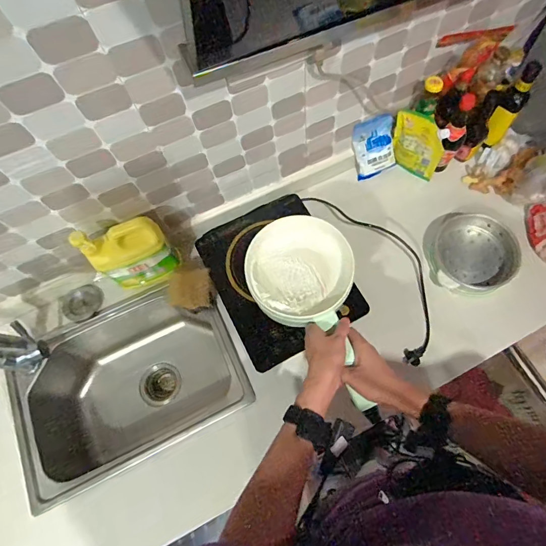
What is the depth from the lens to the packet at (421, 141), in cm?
92.4
